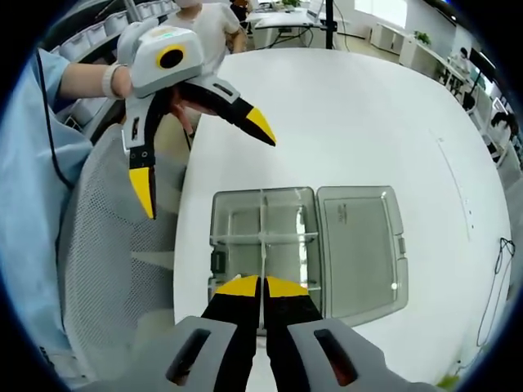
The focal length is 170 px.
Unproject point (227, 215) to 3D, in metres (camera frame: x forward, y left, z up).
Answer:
(0.234, 0.047, -0.021)

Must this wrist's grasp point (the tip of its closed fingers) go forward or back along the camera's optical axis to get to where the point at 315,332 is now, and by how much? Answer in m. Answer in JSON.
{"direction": "back", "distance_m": 0.075}

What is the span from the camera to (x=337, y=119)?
27.9 cm

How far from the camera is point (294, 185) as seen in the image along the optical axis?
9.36 inches

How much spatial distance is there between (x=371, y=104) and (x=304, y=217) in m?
0.314

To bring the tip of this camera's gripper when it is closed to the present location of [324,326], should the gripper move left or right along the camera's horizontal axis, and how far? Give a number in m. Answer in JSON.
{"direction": "right", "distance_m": 0.021}

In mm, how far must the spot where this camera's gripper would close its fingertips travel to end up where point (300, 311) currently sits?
63

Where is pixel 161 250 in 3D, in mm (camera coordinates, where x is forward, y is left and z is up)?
(248, 171, -86)

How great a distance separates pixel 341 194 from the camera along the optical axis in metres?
0.191

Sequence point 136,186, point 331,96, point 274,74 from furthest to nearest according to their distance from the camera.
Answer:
point 274,74
point 331,96
point 136,186

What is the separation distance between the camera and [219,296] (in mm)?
77

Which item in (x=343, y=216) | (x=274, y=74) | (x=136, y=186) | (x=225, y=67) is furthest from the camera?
(x=225, y=67)

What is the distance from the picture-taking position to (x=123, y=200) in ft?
0.663

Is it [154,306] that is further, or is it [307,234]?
[154,306]

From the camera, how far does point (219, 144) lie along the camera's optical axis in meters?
0.287

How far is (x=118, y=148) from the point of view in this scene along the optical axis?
177 millimetres

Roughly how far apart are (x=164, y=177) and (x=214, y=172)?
0.284 ft

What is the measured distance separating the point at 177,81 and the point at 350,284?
0.284 m

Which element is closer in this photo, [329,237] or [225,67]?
[329,237]

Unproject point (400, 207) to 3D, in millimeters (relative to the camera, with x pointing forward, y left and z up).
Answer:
(200, -211, -12)

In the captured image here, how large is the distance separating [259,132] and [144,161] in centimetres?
12.4

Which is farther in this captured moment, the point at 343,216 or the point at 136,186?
the point at 343,216

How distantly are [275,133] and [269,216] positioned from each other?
0.147 meters

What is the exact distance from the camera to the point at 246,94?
0.341 meters

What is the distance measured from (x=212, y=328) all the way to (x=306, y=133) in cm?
29.0

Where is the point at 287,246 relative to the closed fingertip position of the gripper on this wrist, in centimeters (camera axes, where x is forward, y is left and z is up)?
(8.1, -2.7, 0.4)

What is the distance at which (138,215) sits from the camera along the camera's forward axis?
22.6cm
